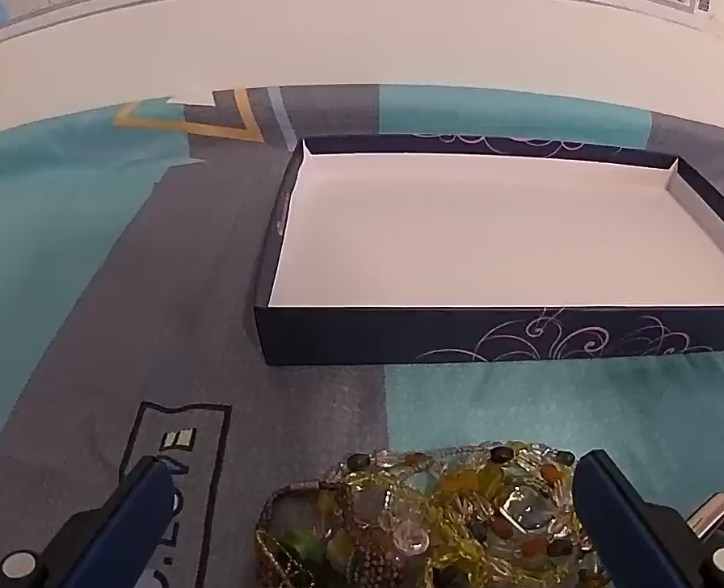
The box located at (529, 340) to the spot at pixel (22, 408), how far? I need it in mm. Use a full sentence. Measured in 3D, the distance from the box located at (529, 340) to the spot at pixel (22, 408) is 225 mm.
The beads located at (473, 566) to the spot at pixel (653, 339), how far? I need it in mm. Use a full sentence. Measured in 3D, the distance from the beads located at (473, 566) to the spot at pixel (653, 339) is 141 mm.
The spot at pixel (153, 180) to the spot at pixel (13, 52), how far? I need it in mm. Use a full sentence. Measured in 3D, the distance from the spot at pixel (153, 180) to the spot at pixel (13, 52) is 244 mm.
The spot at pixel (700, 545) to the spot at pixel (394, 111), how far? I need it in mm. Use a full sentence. Measured in 3D, the distance from the spot at pixel (700, 545) to the spot at pixel (394, 111) is 387 mm.
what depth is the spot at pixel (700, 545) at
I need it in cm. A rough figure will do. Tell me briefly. The depth of the spot at pixel (700, 545) is 6 cm.
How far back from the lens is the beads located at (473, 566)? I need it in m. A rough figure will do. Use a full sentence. The camera sees the beads located at (473, 566) at a depth of 0.12 m.
